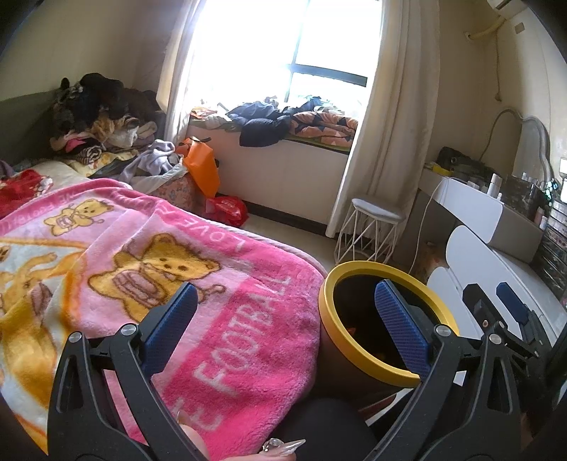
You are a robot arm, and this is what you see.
The difference in camera distance, the point at x=288, y=59 minus the point at x=333, y=404, is 1.64 m.
The point at x=251, y=295 is at a depth of 0.32 m.
Of the point at x=406, y=223 and the point at x=343, y=91, the one farther from the camera is the point at x=343, y=91.
The range from the camera to the point at x=121, y=145 is 1.24 m.
The distance from the camera to the point at x=107, y=248 comes out to 0.30 m.
